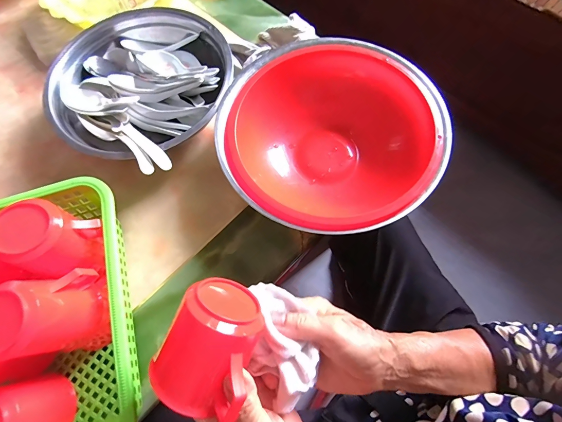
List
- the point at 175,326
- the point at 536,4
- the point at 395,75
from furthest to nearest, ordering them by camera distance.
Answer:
the point at 536,4
the point at 395,75
the point at 175,326

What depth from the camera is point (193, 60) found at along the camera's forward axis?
1.546 ft

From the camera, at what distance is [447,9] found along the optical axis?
771 millimetres

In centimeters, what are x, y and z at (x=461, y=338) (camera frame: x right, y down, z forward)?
(17.6, 12.4, 29.0)

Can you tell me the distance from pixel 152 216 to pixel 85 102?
19.2cm

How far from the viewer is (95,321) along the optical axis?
1.029 ft

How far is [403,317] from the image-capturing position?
44.1cm

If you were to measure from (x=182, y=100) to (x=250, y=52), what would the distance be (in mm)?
144

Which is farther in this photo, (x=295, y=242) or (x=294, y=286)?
(x=294, y=286)

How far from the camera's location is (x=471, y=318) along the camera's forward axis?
17.19 inches

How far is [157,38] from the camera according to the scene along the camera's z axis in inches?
19.26

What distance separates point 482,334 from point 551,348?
52mm

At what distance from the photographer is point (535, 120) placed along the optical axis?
0.785 metres

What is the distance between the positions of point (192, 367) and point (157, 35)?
498 millimetres

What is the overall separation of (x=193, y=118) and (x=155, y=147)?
10.0 centimetres

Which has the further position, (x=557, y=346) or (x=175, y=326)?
(x=557, y=346)

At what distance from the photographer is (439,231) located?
33.88 inches

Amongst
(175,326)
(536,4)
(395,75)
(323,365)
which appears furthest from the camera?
(536,4)

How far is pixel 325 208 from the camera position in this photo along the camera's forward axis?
39.3 centimetres

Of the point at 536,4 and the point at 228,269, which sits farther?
the point at 536,4

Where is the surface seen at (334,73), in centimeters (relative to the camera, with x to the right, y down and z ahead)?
(7.3, -18.7, 40.4)

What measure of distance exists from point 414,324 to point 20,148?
665 mm

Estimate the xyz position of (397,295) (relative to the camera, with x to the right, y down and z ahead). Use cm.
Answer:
(17.4, 12.6, 44.6)
